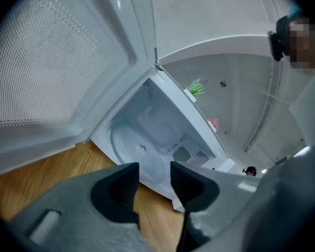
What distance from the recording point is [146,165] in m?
0.250

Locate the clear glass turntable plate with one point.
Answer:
(137, 152)

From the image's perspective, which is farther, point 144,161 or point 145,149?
point 145,149

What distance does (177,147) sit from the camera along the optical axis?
1.331ft

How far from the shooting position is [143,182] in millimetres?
199

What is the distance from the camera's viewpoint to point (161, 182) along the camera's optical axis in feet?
0.727

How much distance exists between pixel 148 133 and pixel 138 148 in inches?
6.76

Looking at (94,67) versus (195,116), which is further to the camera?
(195,116)

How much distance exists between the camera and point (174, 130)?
1.462 feet

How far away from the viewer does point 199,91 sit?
252 millimetres

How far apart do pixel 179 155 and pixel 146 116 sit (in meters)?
0.254

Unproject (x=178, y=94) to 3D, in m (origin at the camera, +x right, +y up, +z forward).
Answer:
(0.043, 0.065, 0.157)

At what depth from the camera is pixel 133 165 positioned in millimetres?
84

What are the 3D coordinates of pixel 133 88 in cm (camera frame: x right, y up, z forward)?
(-4.7, 7.4, 14.8)

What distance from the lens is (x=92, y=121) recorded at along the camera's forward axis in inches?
4.97

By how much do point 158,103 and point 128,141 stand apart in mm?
242

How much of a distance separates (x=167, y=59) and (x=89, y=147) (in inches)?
94.71

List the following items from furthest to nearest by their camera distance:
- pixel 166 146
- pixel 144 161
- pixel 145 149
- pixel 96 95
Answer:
pixel 166 146, pixel 145 149, pixel 144 161, pixel 96 95
